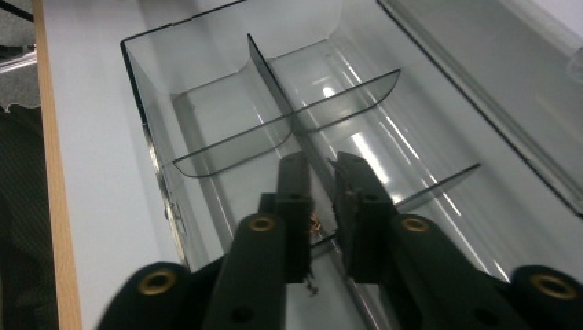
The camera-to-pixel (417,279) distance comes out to 5.8 cm.
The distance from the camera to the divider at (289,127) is 14.8 cm.
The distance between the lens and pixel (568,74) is 17.4 cm.
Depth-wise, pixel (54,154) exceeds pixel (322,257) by 3.8 cm.
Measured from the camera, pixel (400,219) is 7.5 cm away.
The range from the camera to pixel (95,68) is 19.6 cm.
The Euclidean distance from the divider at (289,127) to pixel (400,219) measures 8.5 cm.
